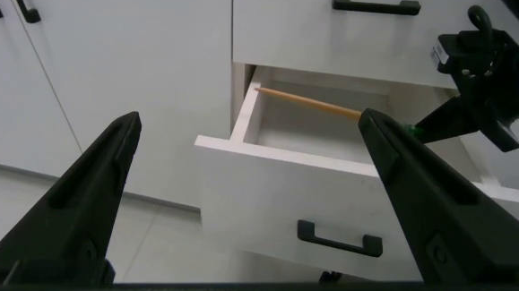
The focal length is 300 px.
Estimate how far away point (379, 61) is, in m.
0.427
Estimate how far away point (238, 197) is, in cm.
38.1
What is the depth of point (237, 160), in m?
0.340
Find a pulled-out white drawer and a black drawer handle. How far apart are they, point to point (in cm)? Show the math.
Pulled-out white drawer: at (290, 173), depth ≈ 33.2 cm
Black drawer handle: at (408, 8), depth ≈ 36.0 cm
Offset across the image ≈ 24.8 cm
Depth offset = 36.0 - 33.2 = 2.8 cm
Total distance = √(offset across the image² + depth offset²) = √(24.8² + 2.8²) = 25.0 cm
